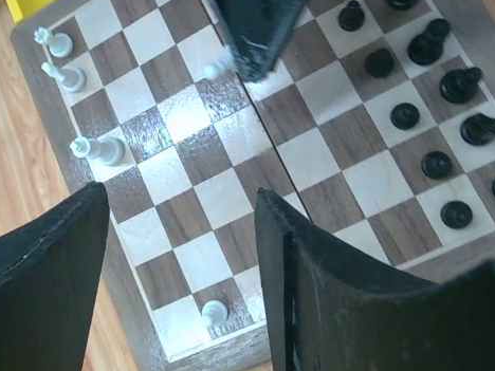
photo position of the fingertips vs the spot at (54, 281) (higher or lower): higher
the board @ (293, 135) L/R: right
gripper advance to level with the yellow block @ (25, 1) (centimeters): 23.1
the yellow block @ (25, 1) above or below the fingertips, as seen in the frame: above
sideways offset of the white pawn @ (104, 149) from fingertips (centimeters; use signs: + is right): -5.6
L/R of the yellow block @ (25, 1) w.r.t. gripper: left
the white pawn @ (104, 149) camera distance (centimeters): 30.1
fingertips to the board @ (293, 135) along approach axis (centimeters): 10.1
